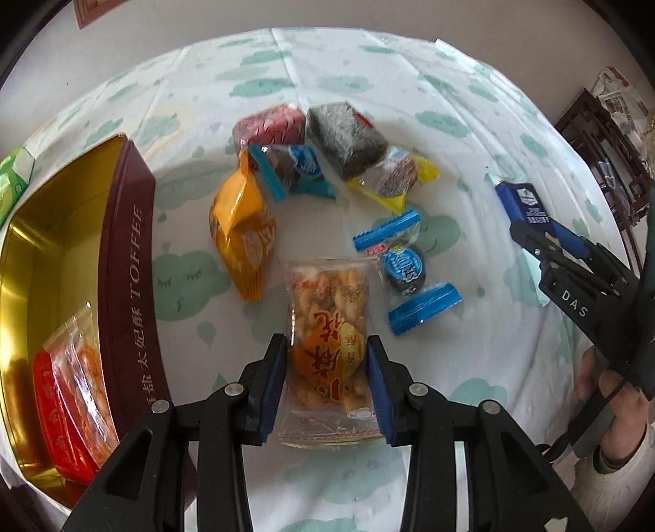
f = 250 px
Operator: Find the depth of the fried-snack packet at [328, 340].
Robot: 109 mm
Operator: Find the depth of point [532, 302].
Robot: 150 mm
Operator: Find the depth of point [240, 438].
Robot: 62 mm
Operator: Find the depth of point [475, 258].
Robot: 156 mm
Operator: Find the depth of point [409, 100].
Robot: 214 mm
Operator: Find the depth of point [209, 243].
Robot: 141 mm
